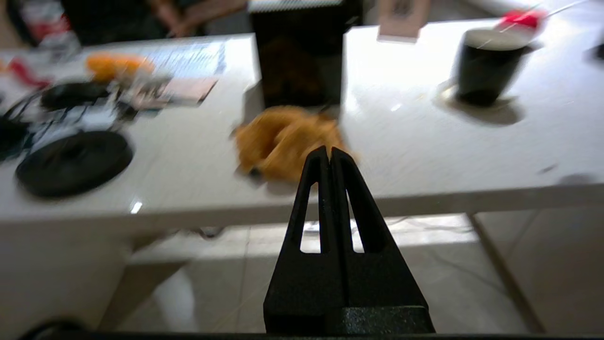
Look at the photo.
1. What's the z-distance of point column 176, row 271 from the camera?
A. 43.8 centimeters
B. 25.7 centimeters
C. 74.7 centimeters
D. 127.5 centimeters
D. 127.5 centimeters
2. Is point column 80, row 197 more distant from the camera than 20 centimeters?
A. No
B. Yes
B. Yes
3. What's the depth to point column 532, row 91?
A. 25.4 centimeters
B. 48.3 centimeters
B. 48.3 centimeters
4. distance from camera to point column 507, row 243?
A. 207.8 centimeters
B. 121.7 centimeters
B. 121.7 centimeters
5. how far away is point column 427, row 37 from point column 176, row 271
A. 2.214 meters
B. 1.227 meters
B. 1.227 meters
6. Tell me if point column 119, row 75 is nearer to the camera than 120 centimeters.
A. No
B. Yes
B. Yes
